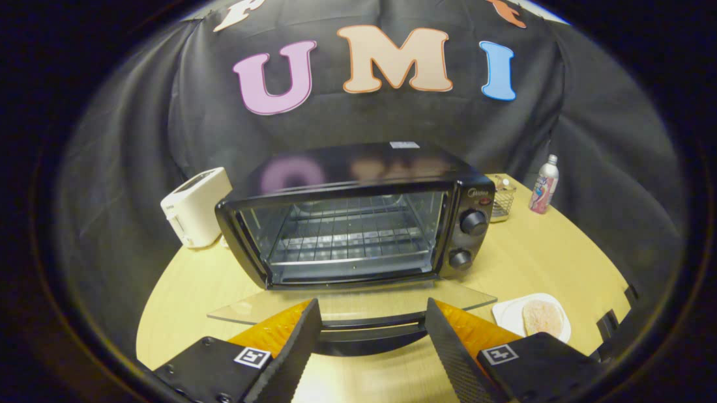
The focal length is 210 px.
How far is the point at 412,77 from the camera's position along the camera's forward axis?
53.5 cm

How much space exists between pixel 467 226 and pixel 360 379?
25.6 centimetres

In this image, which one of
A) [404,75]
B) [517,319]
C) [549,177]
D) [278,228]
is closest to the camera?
[517,319]

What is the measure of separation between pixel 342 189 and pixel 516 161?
832 millimetres

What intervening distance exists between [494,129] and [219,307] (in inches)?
38.09

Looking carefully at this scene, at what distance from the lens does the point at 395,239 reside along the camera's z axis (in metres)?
0.355

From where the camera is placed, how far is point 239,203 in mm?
214

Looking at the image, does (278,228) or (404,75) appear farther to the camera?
(404,75)

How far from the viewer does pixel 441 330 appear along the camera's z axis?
0.304 ft

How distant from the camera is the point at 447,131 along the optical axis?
0.638 metres

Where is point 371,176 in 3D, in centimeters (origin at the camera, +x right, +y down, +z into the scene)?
(1.5, -3.3, 23.7)

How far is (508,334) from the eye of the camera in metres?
0.066

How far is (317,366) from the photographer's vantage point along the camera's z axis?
0.605 feet

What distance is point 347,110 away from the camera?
0.602 meters

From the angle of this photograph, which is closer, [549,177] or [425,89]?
[549,177]

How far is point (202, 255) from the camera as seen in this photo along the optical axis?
0.403 meters

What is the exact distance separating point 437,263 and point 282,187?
23.4 centimetres

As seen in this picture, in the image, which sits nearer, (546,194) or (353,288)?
(353,288)

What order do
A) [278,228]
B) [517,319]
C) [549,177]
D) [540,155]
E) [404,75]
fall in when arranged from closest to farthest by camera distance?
[517,319], [278,228], [549,177], [404,75], [540,155]

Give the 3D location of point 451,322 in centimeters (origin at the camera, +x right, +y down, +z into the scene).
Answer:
(5.2, 7.8, 9.4)

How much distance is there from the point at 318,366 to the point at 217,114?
84.0 centimetres

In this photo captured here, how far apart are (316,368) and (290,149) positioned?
2.194 ft

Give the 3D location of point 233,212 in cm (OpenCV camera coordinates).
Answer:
(-14.5, 1.1, 21.6)
